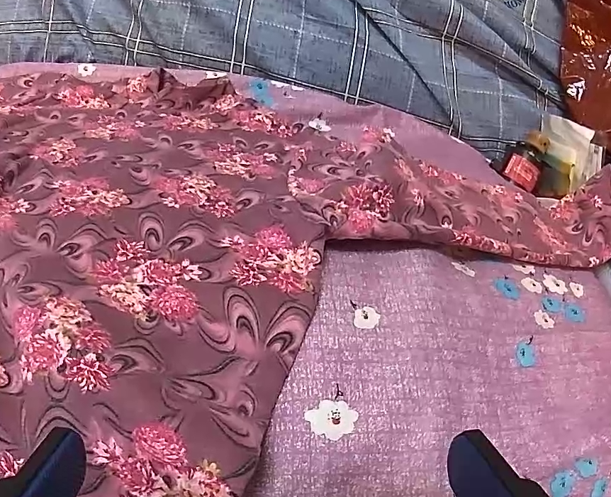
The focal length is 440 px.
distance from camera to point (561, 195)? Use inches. 20.8 in
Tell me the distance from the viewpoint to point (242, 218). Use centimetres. 31.4 cm
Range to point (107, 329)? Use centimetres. 20.9 cm
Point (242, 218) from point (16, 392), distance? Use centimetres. 19.4 cm
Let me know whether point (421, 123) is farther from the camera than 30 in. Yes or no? no
